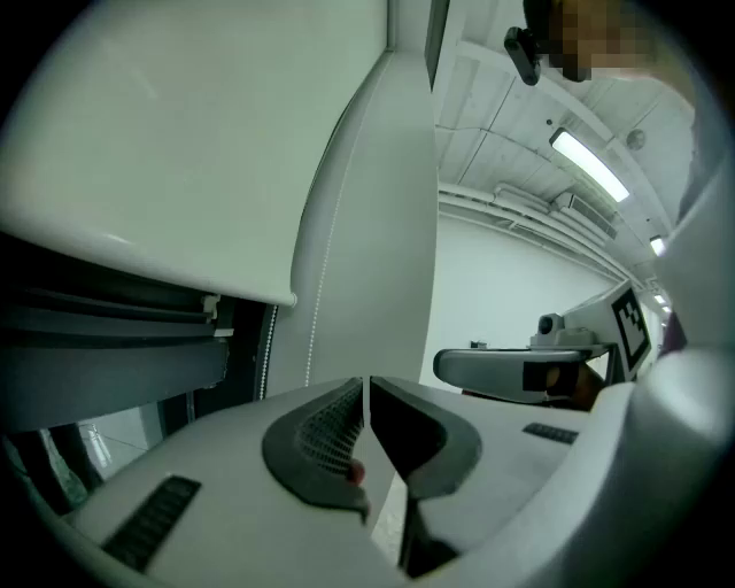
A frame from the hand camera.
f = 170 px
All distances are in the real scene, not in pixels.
- Q: distance between point <373, 177> and point <482, 325>?
- 188.8 centimeters
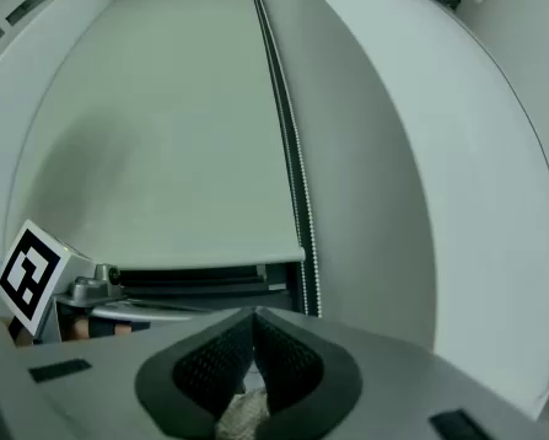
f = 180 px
- Q: distance between point <381, 280> and the blind located at <177, 130>?
- 41.5 centimeters
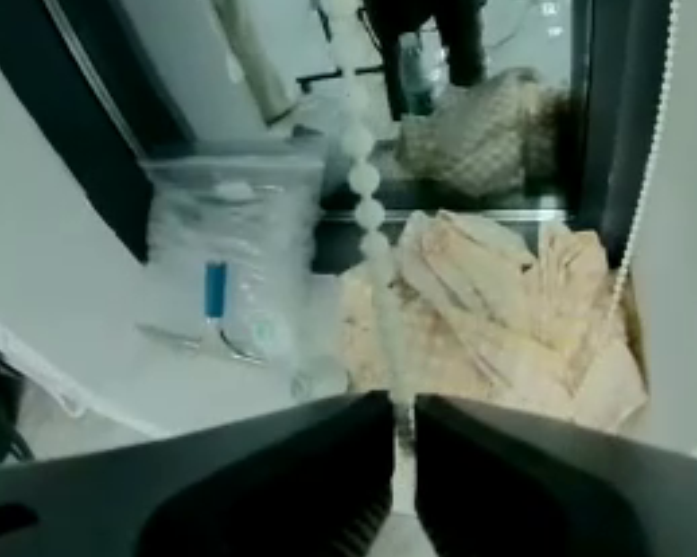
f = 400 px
- Q: distance between point <232, 326> and point <477, 162>?
- 43.6 centimeters
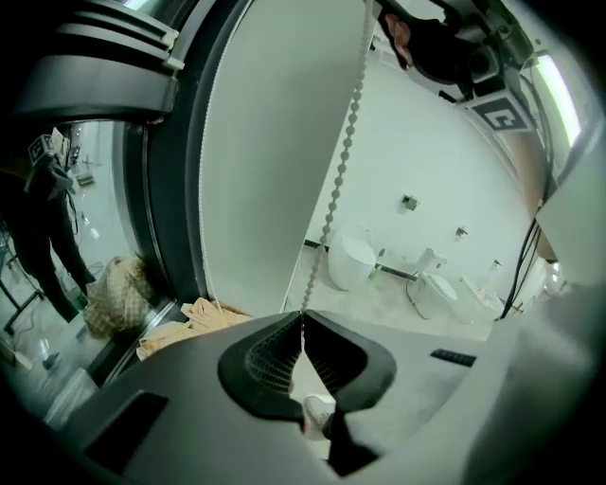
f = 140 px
- Q: distance between point <372, 139> and point <185, 248>?
- 175.3 centimeters
